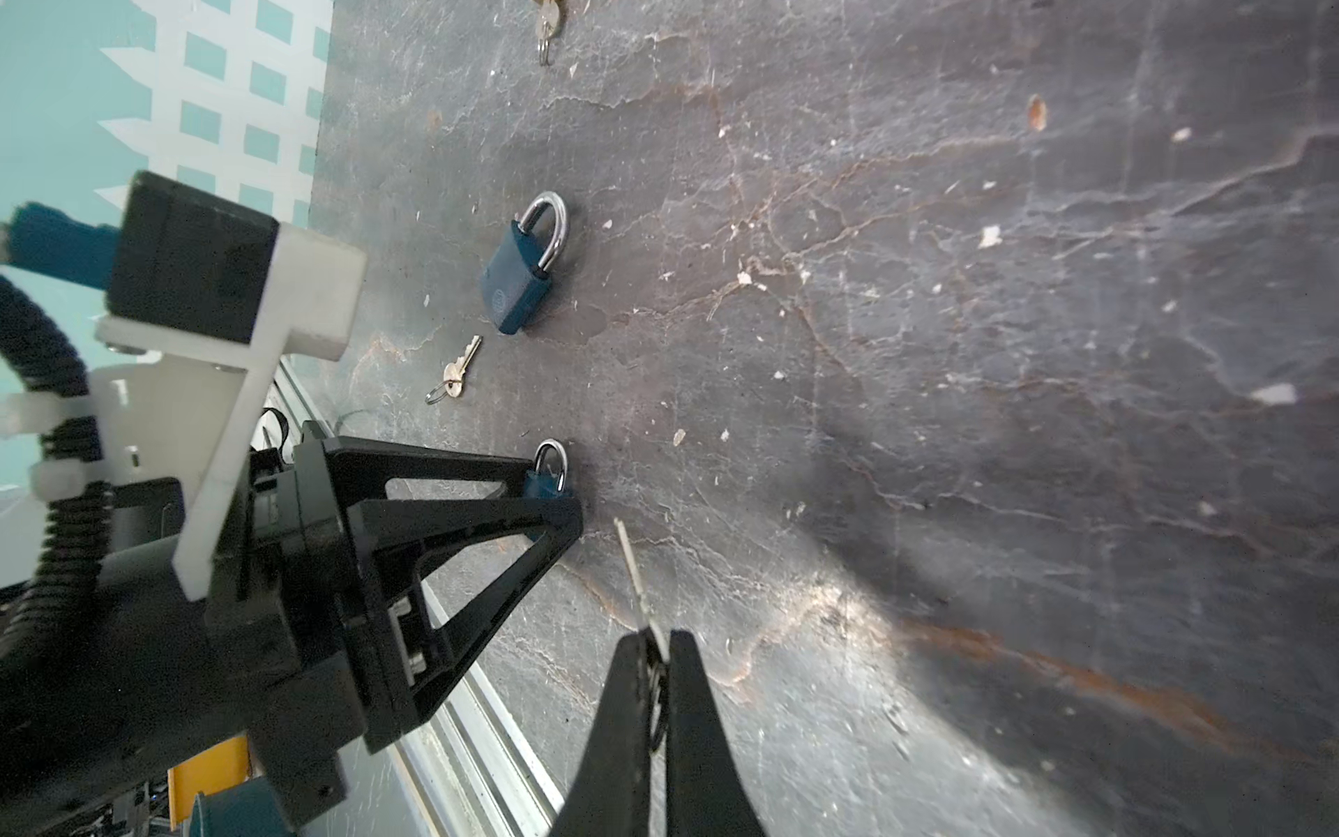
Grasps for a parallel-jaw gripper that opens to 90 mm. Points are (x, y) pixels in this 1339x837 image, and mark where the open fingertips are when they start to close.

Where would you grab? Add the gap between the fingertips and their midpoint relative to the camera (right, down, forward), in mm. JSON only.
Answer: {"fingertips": [[501, 232], [567, 319]], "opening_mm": 74, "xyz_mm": [-60, -57, 222]}

